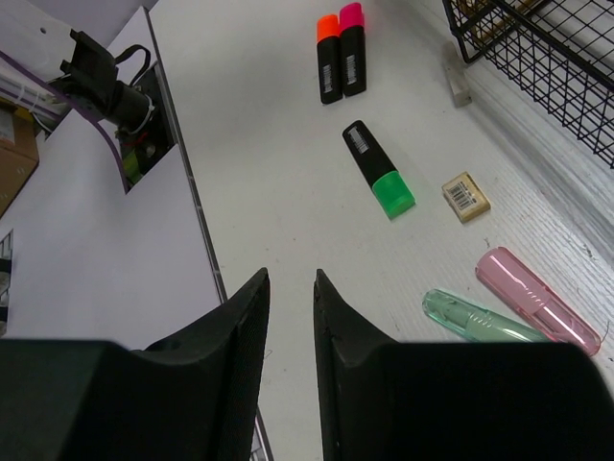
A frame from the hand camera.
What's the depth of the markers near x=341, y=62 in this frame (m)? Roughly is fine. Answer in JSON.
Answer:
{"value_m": 0.39}
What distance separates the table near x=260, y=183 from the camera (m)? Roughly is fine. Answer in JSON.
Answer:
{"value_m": 0.43}
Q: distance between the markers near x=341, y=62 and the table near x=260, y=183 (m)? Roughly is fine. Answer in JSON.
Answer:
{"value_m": 0.16}
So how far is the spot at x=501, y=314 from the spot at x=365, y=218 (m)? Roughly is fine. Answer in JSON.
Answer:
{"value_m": 0.14}
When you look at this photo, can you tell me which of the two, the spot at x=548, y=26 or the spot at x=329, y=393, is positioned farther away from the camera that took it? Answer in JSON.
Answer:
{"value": "spot at x=548, y=26"}
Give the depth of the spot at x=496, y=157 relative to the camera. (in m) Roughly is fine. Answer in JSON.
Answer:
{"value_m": 0.29}
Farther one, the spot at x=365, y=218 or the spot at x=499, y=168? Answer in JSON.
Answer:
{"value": "spot at x=365, y=218"}
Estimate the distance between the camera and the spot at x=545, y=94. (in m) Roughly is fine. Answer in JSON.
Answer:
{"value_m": 0.28}
